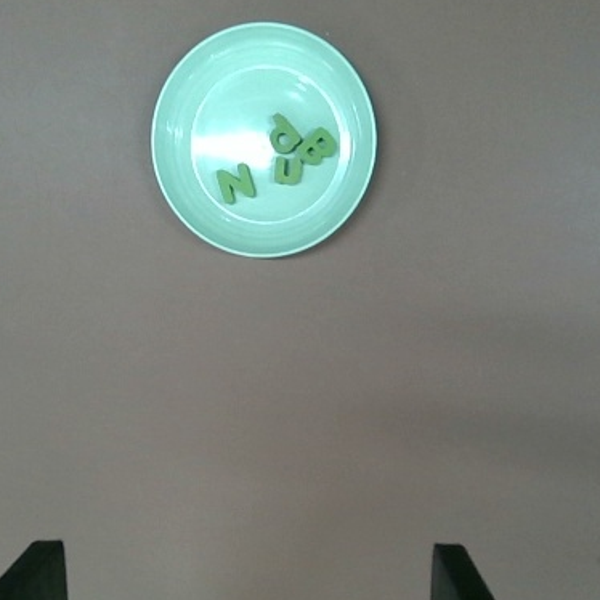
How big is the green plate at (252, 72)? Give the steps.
Physical span ≈ 19.9 cm
Edges: (264, 23), (264, 255)
Apparent span = 255 - 23 = 232 px
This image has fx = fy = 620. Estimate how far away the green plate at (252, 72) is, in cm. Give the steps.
Distance = focal length × physical span / apparent span = 620 × 19.9 / 232 = 53.2 cm
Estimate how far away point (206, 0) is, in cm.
54.7
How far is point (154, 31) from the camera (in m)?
0.556
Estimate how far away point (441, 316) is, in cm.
58.7
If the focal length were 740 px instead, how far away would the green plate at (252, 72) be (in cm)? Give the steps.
Distance = focal length × physical span / apparent span = 740 × 19.9 / 232 = 63.5 cm
